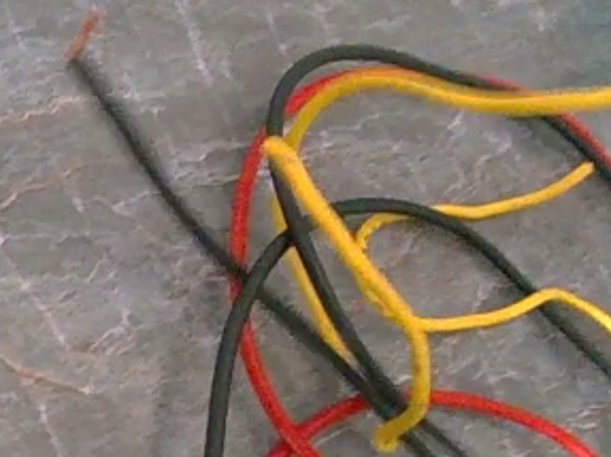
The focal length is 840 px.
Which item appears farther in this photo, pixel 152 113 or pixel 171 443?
pixel 152 113

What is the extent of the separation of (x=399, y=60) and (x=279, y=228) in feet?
0.188

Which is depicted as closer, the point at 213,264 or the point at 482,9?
the point at 213,264

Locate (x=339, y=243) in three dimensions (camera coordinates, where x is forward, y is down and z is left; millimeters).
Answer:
(172, 3, -7)

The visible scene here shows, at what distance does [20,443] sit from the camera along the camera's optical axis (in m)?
0.133

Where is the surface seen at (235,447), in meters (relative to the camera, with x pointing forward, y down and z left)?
(0.153, 0.041, 0.013)

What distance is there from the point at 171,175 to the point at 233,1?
4.6cm

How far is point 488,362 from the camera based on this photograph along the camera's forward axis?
0.627 ft

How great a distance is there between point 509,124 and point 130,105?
10.1 centimetres

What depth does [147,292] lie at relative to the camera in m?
0.154

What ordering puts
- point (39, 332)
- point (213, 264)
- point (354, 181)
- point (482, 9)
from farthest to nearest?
point (482, 9), point (354, 181), point (213, 264), point (39, 332)

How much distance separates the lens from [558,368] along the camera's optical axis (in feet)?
0.661

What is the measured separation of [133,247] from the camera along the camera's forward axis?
0.510ft

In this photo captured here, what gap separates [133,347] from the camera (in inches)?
5.86

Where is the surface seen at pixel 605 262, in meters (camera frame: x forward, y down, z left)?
(0.222, 0.009, -0.076)

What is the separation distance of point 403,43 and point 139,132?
3.01 inches

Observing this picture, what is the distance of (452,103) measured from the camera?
211 mm

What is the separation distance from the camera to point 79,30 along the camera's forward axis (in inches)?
6.49

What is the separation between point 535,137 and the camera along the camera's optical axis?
0.223m

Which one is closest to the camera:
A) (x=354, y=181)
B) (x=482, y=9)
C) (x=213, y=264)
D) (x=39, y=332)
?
(x=39, y=332)

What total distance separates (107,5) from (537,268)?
117 millimetres

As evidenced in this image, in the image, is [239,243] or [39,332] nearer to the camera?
[39,332]
